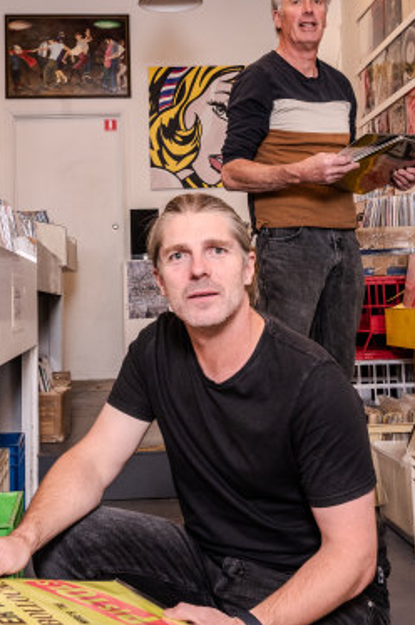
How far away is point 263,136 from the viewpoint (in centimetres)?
278

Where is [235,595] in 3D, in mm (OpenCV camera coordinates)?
(55, 533, 1920)

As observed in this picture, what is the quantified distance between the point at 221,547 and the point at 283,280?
91 cm

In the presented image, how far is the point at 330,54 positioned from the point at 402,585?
17.8 ft

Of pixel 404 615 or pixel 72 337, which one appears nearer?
pixel 404 615

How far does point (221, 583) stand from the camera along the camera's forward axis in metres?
1.95

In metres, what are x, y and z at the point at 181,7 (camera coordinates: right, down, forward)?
(-0.18, -2.13, 6.70)

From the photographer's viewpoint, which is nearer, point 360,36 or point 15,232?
point 15,232

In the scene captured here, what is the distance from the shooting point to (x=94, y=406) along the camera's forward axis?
224 inches

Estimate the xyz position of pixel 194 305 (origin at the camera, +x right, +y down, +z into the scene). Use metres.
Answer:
(-0.02, -0.01, 1.79)

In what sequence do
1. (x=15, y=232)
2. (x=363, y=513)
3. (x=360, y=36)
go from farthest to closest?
(x=360, y=36)
(x=15, y=232)
(x=363, y=513)

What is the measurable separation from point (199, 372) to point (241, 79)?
3.82 feet

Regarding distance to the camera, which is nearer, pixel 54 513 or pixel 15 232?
pixel 54 513

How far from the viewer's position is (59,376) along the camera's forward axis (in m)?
5.88

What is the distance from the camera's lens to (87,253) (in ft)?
26.7

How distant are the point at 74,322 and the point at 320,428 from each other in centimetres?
647

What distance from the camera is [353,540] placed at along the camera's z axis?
5.61 feet

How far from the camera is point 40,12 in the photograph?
26.4ft

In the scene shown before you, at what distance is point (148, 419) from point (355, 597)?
20.8 inches

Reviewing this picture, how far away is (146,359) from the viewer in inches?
78.9

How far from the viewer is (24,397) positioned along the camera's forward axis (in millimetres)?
3400

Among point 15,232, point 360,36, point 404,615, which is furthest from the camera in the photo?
point 360,36

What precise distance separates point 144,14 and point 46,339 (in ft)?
9.97
